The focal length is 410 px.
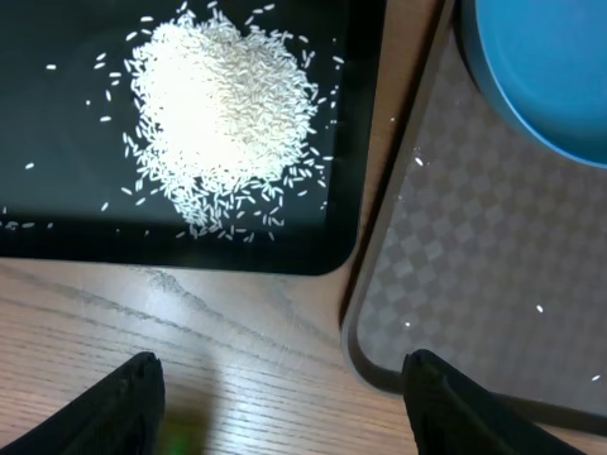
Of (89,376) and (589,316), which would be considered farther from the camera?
(589,316)

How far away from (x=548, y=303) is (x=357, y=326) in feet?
0.484

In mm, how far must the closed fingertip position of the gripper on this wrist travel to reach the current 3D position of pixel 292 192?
181

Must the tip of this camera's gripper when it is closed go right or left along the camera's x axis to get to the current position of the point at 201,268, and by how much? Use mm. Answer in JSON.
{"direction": "left", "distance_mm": 52}

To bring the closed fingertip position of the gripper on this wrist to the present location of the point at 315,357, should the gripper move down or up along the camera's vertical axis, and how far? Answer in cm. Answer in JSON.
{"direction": "down", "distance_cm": 5.9}

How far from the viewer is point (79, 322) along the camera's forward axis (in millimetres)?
260

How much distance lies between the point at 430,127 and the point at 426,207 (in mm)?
54

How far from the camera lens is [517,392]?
325 millimetres

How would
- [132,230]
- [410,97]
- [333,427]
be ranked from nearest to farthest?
[132,230]
[410,97]
[333,427]

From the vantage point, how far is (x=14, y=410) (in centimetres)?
26.2

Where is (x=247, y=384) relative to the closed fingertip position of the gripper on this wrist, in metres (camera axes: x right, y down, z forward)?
(-0.034, 0.078, 0.195)

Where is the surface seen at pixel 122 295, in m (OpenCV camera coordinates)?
(-0.119, 0.044, 0.262)

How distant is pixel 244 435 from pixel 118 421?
255 millimetres

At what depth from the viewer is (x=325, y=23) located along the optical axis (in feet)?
0.831

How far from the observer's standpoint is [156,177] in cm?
25.0

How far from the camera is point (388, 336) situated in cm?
29.7

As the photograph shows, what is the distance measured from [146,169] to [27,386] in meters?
0.167

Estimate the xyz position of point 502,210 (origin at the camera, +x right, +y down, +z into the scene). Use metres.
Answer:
(0.139, -0.012, 0.296)

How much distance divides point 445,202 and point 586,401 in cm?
20.8

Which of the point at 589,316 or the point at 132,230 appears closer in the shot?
the point at 132,230

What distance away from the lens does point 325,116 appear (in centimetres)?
26.3

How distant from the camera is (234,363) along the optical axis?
0.285m

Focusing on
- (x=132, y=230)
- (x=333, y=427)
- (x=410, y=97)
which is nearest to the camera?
(x=132, y=230)

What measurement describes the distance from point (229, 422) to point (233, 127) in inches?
8.17

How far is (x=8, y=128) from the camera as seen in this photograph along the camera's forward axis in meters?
0.231

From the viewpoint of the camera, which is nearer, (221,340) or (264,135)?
(264,135)

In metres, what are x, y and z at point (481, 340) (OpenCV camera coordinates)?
(0.131, 0.084, 0.311)
